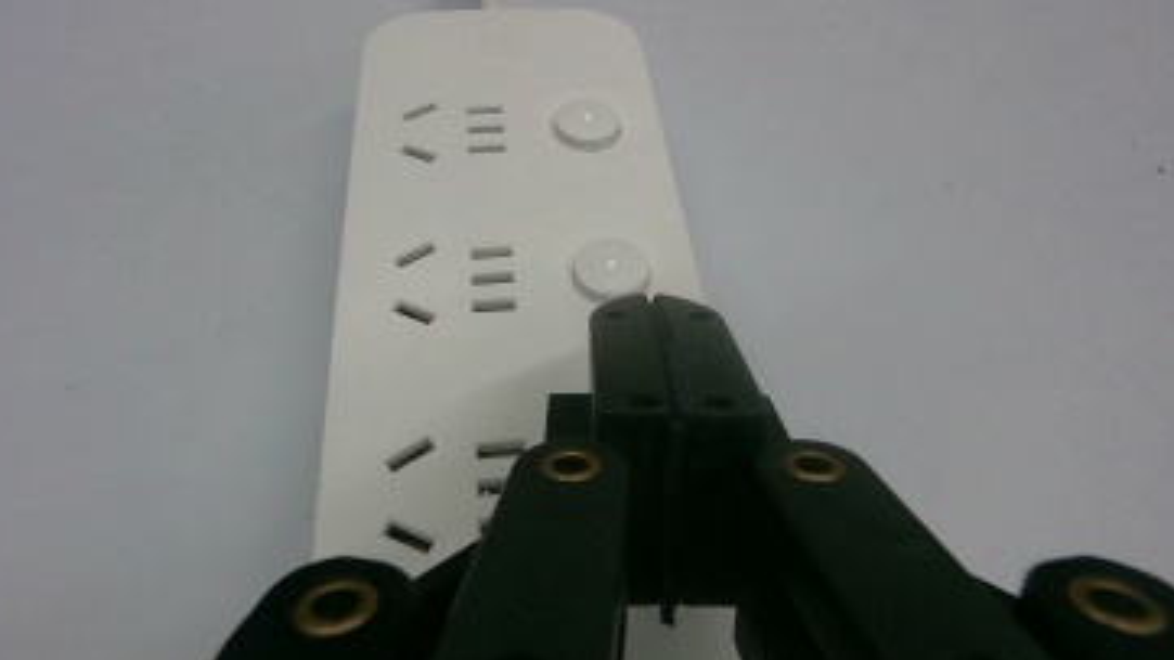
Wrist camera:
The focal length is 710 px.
Tell me the width of the round button located at 587,118 in the real world. Report lengths in centimeters. Answer in a sentence.
Answer:
I'd put it at 1.4cm.
